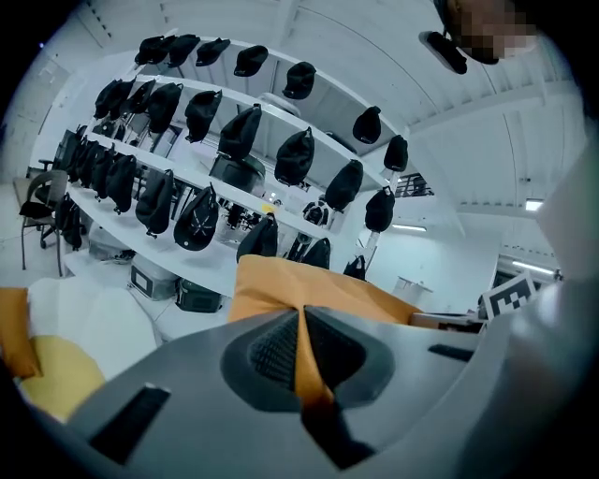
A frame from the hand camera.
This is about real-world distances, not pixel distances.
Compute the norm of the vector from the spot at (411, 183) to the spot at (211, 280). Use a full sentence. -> Going straight from the spot at (411, 183) to the spot at (211, 280) covers 4.973 metres.
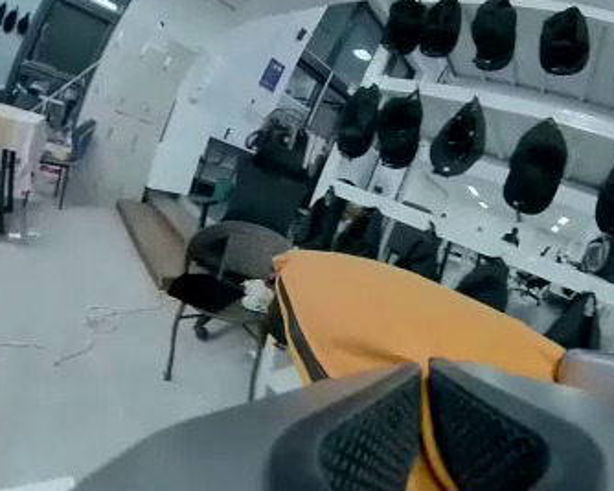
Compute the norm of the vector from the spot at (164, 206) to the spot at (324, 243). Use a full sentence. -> Going straight from the spot at (164, 206) to the spot at (324, 243) covers 2.598 metres.
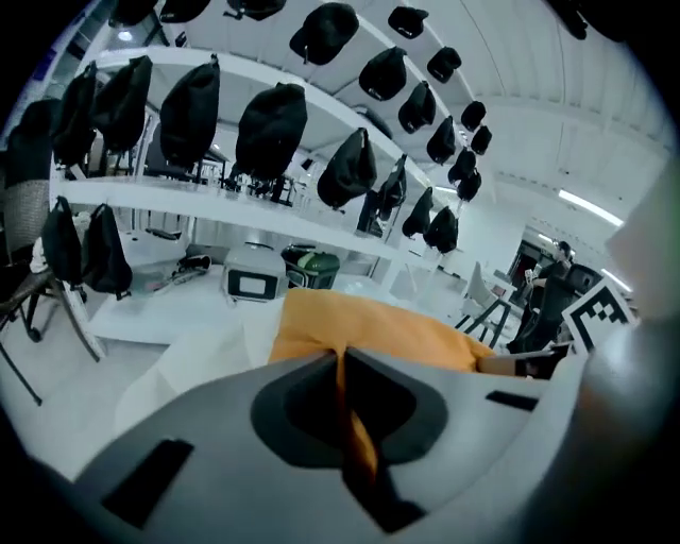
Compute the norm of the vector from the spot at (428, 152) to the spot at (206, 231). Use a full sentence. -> Going straight from the spot at (428, 152) to the spot at (206, 231) covers 1.331 metres.
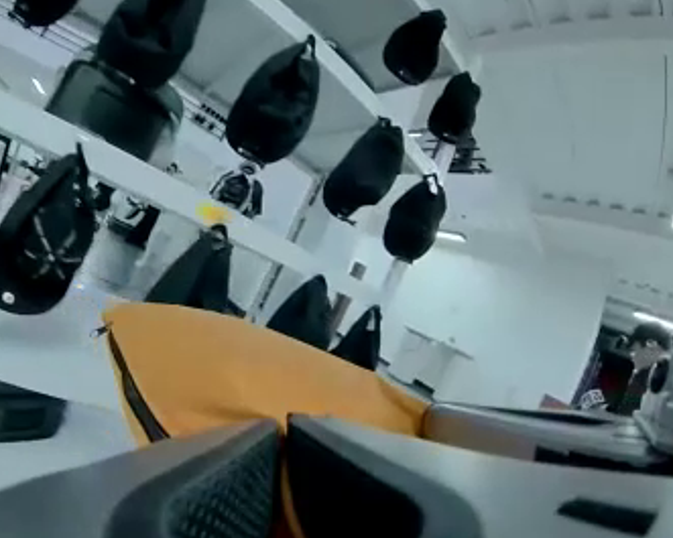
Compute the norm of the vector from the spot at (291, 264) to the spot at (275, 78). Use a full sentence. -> Going straight from the spot at (291, 264) to the spot at (275, 78) covers 0.366 metres.
